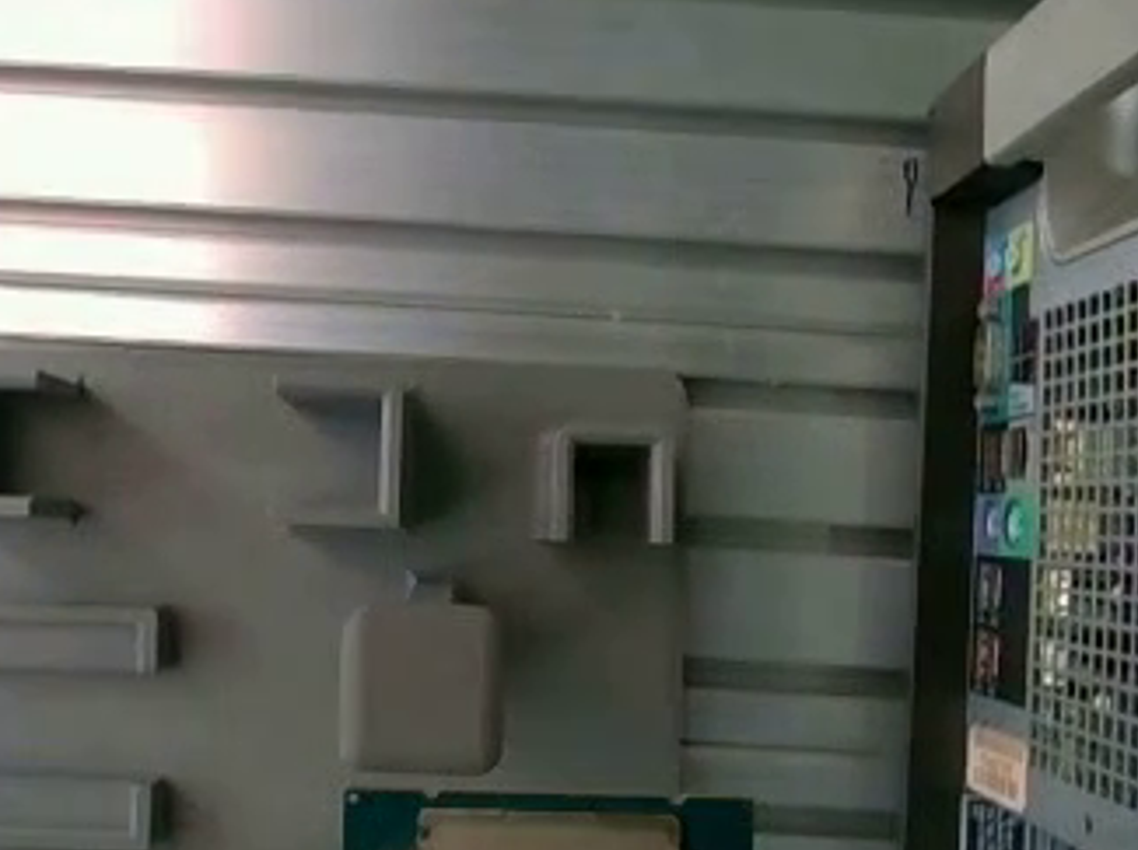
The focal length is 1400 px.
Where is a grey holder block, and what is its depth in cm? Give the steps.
Position in the image: (600, 473)
Edge pixels: (537, 484), (674, 484)
Size in the image = 674 - 537 = 137 px
Physical size ≈ 3.5 cm
Distance from the camera = focal length * physical size / size in the image = 1400 * 3.5 / 137 = 35.8 cm
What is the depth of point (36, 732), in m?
0.39
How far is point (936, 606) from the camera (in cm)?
37.8
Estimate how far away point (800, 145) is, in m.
0.41
